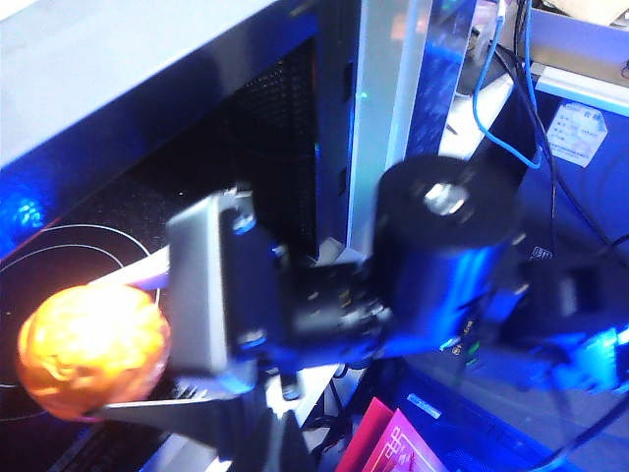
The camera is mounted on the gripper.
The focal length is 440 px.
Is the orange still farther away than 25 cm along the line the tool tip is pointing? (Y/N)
N.
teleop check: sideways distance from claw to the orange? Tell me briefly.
10.5 cm left, roughly.
